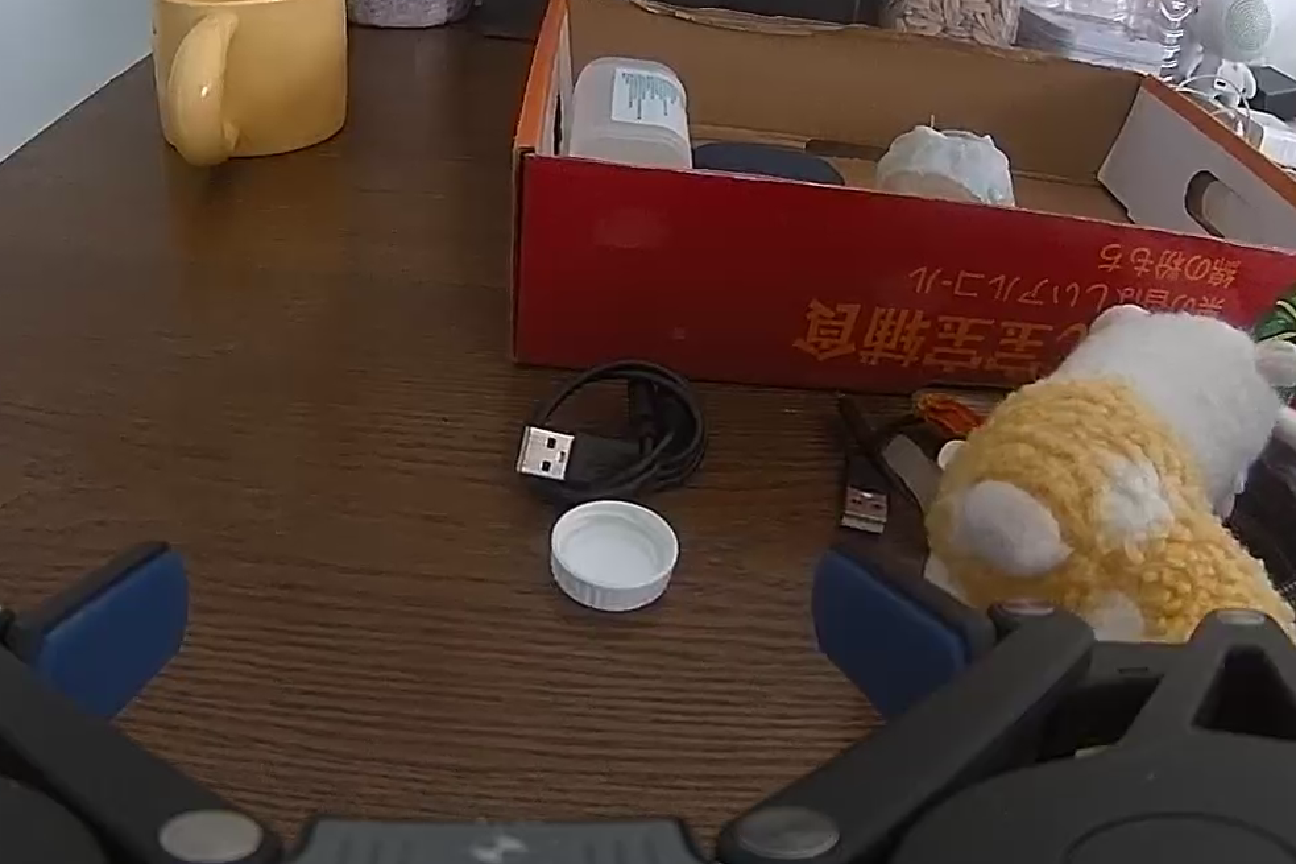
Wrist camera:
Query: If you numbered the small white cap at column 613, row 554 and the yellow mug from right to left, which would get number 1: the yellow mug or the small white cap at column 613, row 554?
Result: the small white cap
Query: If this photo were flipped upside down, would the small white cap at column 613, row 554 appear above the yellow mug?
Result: yes
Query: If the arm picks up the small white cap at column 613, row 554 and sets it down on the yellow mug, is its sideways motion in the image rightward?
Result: no
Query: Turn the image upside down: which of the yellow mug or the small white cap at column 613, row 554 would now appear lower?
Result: the yellow mug
